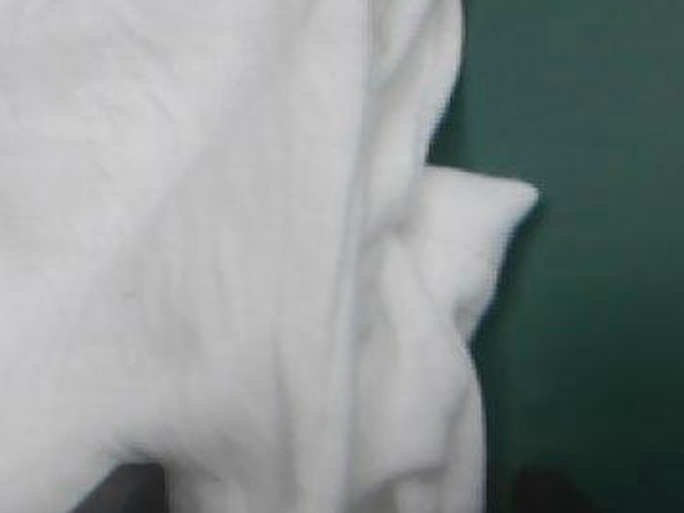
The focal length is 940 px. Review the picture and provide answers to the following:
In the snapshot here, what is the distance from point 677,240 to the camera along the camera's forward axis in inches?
4.62

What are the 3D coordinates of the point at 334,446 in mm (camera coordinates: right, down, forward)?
(-1, 22, 107)

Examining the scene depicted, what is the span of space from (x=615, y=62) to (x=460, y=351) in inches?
1.66

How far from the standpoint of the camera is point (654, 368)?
117 mm

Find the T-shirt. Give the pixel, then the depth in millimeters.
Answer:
(292, 372), 112 millimeters

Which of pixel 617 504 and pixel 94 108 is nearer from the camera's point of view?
pixel 617 504

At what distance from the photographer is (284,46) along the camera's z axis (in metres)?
0.133

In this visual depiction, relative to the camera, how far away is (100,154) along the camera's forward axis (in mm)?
143

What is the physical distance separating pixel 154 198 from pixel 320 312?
0.039 m

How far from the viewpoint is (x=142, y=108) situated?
14.2cm

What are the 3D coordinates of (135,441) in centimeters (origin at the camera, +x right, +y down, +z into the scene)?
(-2.6, 2.3, 11.9)

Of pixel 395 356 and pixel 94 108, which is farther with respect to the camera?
pixel 94 108

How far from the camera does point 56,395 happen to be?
0.409 ft

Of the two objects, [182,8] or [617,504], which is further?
[182,8]

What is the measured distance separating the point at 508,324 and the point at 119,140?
2.52 inches

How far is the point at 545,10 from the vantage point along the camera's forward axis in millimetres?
125

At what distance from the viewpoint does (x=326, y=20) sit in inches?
5.11
